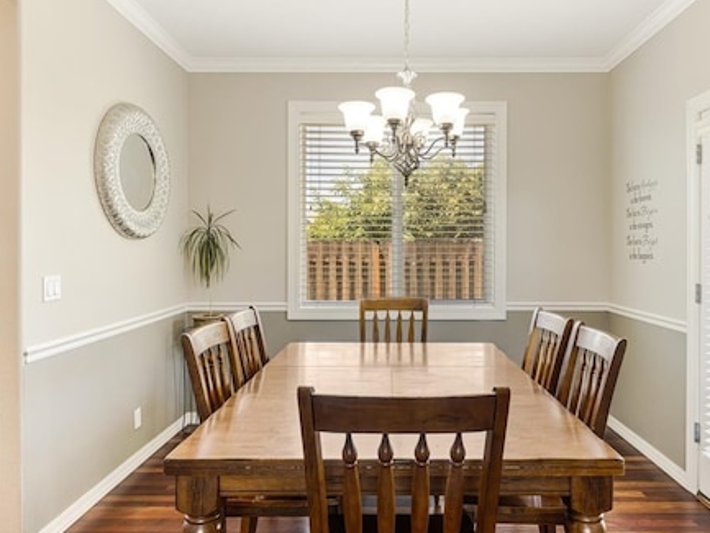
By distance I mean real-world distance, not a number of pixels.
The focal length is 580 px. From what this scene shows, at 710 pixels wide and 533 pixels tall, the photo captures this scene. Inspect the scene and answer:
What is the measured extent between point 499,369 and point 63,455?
207 centimetres

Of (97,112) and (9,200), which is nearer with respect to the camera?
(9,200)

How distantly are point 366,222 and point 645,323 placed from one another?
206cm

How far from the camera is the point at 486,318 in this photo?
4.32 m

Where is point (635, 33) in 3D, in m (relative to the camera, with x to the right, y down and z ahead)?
(1.82, -1.51, 3.59)

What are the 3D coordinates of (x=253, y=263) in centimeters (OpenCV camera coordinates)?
(-76, -3, 444)

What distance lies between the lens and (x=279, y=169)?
439cm

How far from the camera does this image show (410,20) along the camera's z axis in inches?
138

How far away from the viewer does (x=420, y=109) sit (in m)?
4.24

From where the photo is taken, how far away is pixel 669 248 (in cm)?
329

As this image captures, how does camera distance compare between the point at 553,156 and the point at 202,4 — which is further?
the point at 553,156

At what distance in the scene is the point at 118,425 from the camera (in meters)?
3.40

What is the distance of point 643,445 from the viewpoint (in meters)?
3.68

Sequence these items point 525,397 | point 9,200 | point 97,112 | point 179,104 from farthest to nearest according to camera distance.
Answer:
point 179,104, point 97,112, point 9,200, point 525,397

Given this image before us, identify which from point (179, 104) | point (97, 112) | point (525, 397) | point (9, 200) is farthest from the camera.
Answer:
point (179, 104)

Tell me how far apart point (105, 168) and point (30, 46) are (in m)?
0.74

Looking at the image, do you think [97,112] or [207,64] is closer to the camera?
[97,112]

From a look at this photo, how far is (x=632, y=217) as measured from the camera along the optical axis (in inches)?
151

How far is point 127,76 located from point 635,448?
394cm

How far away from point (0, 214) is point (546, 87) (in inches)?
142

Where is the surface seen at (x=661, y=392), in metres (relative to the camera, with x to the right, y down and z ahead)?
(1.85, 0.76, 3.43)

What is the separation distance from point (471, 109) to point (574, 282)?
5.00ft

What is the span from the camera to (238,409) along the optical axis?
1989 mm
